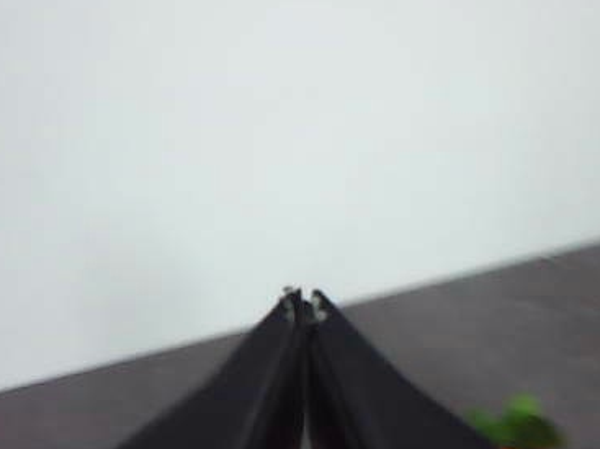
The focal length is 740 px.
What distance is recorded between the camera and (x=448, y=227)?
92.0 cm

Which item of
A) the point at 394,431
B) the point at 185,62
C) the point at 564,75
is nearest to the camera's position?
the point at 394,431

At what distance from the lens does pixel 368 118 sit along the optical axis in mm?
838

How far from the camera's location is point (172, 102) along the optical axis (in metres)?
0.765

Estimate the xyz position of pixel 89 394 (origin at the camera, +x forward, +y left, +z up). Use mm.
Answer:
(793, 219, -176)

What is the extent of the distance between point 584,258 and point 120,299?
0.576 meters

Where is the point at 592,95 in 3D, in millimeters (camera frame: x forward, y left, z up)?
(920, -366, 162)

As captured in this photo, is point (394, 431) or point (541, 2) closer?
point (394, 431)

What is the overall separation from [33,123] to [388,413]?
0.708 m

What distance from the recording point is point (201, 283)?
83.9 centimetres

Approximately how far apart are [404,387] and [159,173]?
71.2cm

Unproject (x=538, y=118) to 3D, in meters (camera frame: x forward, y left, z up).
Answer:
(0.907, -0.294, 0.131)

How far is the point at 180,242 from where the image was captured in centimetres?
81.6

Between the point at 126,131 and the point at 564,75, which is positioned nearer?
the point at 126,131

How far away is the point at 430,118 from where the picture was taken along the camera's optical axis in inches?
33.94

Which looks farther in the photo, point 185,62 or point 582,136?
point 582,136

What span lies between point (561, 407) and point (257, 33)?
0.475 m

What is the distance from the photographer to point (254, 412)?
3.55 inches

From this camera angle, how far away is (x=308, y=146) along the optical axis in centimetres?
82.6

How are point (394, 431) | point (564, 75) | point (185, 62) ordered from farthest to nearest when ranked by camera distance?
point (564, 75), point (185, 62), point (394, 431)

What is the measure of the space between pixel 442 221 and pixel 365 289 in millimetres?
127

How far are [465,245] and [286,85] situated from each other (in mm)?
318

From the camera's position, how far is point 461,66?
0.853 metres
